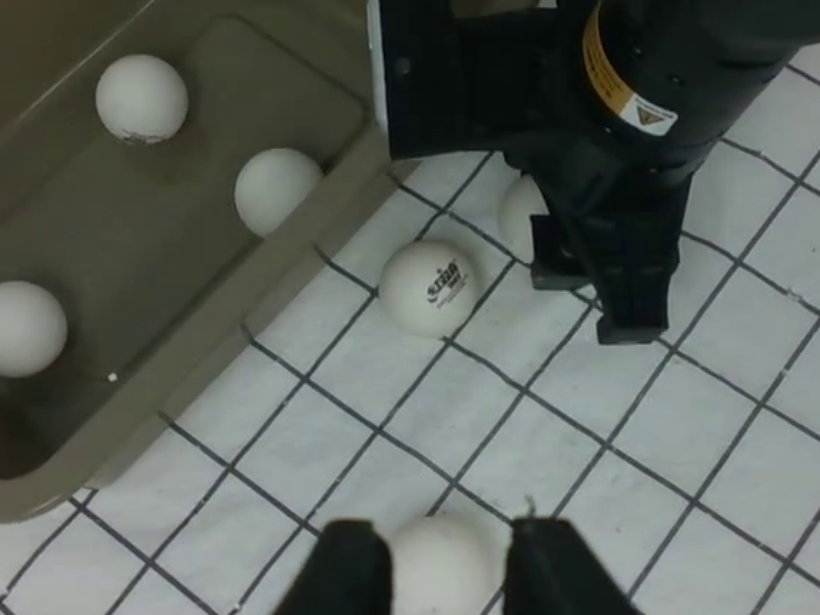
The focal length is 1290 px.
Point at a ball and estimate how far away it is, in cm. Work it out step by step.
Position in the image: (139, 83)
Edges: (96, 99), (186, 99)
Size in the image = 186 - 96 = 90 px
True size: about 3.8 cm
Depth = focal length * true size / size in the image = 1290 * 3.8 / 90 = 54.5 cm
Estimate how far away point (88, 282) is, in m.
0.560
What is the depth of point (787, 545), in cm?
48.2
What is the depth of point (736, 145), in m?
0.556
